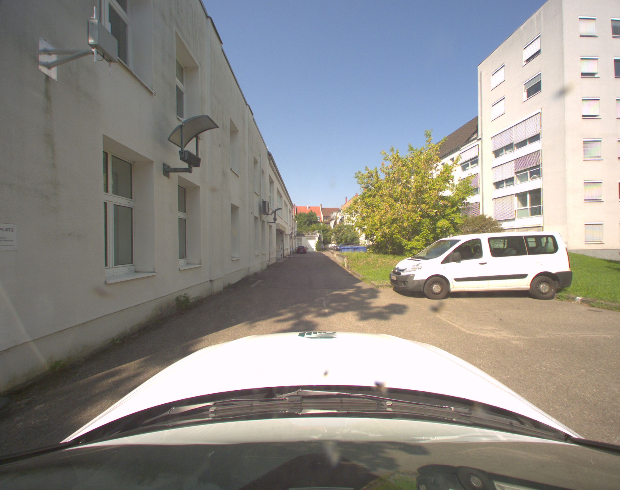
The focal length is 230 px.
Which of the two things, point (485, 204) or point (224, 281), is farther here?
point (485, 204)

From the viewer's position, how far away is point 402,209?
49.5 ft

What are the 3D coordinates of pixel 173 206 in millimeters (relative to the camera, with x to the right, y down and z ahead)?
(-3286, -844, 5397)

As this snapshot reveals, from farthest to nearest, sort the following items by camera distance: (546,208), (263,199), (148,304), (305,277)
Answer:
1. (546,208)
2. (263,199)
3. (305,277)
4. (148,304)

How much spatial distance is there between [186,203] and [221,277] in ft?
8.73

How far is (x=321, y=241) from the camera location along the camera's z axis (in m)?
66.9

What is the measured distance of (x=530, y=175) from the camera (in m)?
19.8

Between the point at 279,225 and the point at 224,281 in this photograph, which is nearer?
the point at 224,281

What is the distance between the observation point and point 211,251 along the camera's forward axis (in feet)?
24.1

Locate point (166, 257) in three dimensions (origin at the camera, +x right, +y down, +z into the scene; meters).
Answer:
(-3.26, 0.30, 5.13)

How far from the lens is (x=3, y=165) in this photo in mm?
2417

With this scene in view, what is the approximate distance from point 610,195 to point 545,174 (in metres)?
4.20

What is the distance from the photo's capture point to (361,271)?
12.6 m

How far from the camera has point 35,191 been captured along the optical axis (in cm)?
268

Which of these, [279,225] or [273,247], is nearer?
[273,247]

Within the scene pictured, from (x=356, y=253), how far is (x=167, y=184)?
1506 centimetres

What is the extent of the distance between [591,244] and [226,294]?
83.1ft

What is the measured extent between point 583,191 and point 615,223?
10.9ft

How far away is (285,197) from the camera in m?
30.7

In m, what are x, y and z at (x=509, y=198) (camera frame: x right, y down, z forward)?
(18.12, -4.11, 21.49)

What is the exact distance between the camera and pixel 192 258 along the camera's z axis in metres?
6.77

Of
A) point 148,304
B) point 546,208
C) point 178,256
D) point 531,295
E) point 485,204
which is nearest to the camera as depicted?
point 148,304

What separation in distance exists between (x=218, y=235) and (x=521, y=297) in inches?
374
